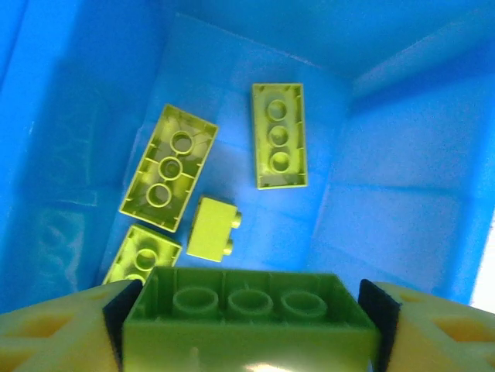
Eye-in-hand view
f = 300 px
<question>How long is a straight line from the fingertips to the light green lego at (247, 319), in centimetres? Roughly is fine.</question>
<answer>~2 centimetres</answer>
